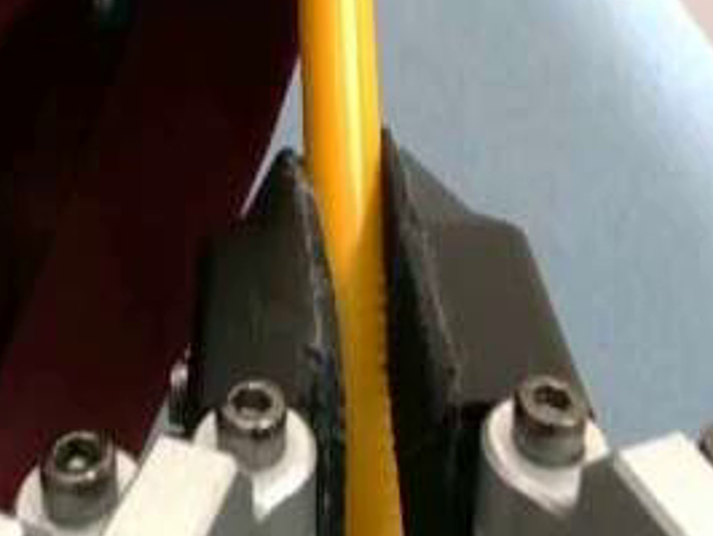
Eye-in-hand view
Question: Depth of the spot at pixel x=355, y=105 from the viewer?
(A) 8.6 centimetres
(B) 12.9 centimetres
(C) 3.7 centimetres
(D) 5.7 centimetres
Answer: B

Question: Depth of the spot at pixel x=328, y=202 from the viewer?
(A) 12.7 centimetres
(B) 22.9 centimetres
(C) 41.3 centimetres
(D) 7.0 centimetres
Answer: A

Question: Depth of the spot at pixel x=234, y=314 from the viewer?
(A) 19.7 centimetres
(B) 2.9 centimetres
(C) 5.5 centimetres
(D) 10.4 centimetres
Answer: D

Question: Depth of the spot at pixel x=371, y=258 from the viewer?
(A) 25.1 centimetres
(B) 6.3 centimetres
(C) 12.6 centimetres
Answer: C

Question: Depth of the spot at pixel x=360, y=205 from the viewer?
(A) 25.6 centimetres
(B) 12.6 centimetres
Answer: B

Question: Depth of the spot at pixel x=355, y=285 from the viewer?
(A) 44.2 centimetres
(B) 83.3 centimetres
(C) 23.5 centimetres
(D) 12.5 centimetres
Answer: D

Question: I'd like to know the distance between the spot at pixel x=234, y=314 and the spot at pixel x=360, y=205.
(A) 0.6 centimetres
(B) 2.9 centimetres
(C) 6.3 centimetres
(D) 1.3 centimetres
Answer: B

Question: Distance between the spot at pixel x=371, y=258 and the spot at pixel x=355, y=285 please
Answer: 0.4 centimetres.

